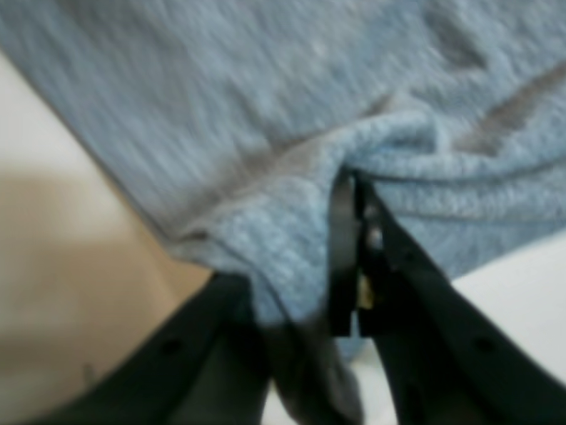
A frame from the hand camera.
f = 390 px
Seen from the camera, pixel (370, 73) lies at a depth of 14 centimetres.
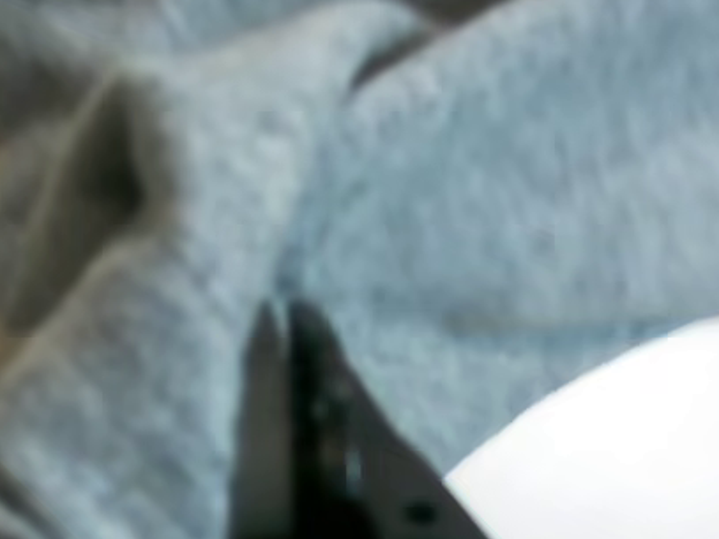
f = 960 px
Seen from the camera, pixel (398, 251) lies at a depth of 17 centimetres.
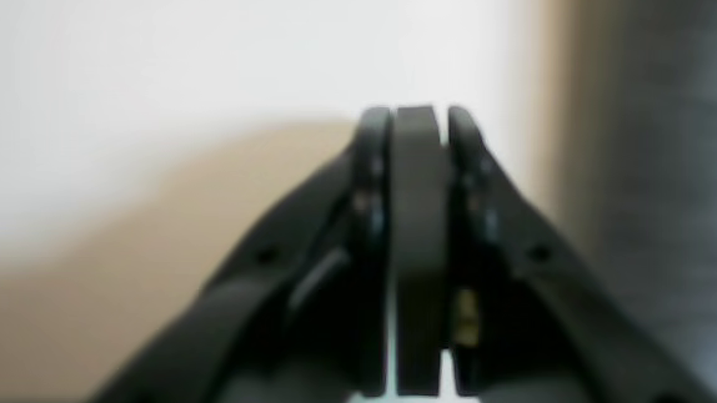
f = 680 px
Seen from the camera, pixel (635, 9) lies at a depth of 13 centimetres.
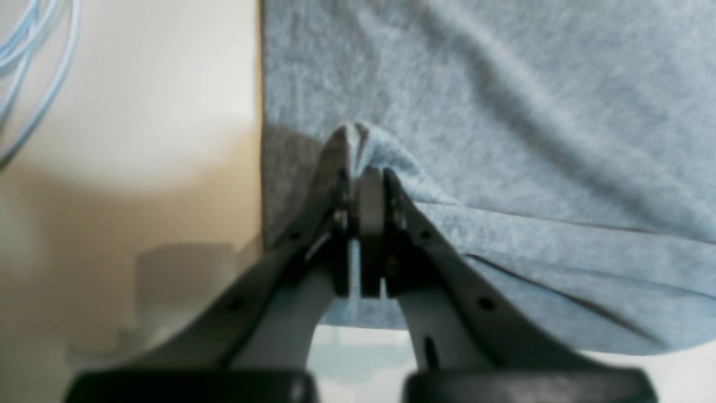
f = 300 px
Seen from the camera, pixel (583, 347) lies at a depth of 18 centimetres.
